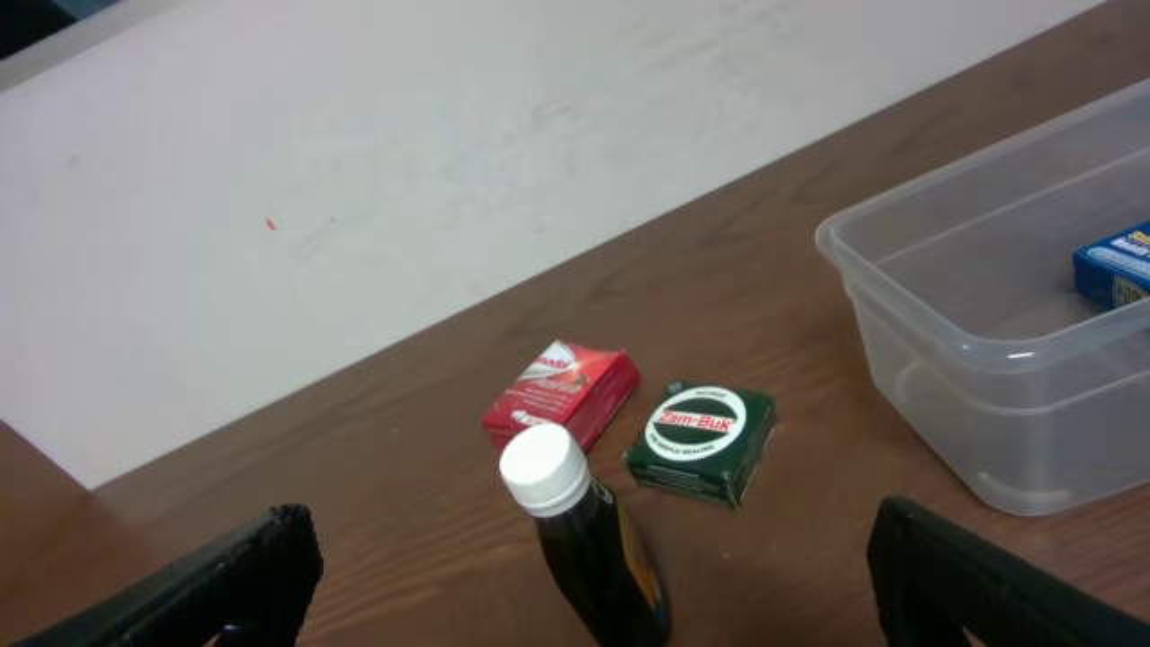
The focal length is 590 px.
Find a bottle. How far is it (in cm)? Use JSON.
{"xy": [604, 576], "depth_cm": 22.3}
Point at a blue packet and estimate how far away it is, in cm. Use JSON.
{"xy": [1111, 261], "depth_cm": 28.1}
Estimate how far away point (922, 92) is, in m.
0.621
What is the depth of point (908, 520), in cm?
8.5
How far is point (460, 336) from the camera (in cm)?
59.9
